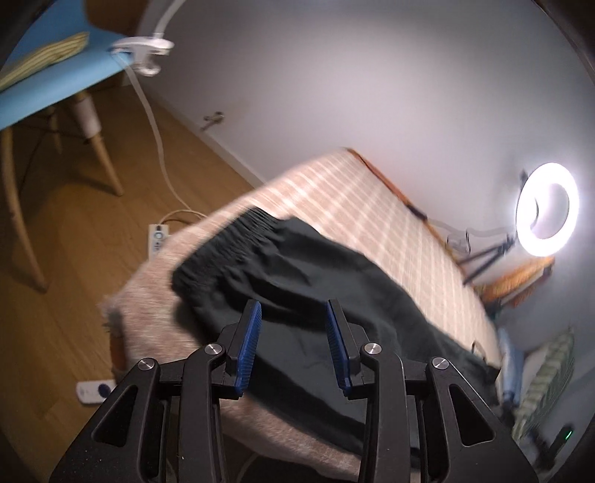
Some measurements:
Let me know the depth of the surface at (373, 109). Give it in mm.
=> 499 millimetres
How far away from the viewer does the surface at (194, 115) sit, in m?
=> 0.773 metres
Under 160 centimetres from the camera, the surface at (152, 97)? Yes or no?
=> yes
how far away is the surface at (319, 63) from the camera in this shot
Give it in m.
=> 0.488 metres
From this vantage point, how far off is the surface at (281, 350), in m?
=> 0.149 metres
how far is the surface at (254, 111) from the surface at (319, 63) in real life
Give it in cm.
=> 27.7 centimetres
